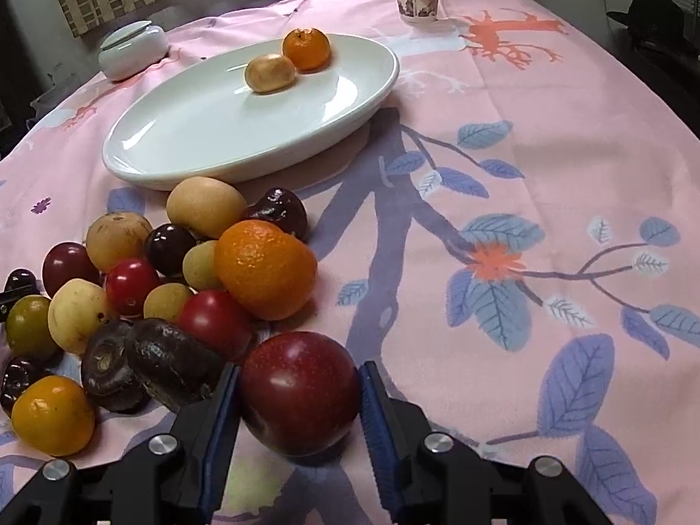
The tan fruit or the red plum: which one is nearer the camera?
the red plum
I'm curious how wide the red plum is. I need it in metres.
around 0.038 m
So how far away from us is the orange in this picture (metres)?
around 0.307 m
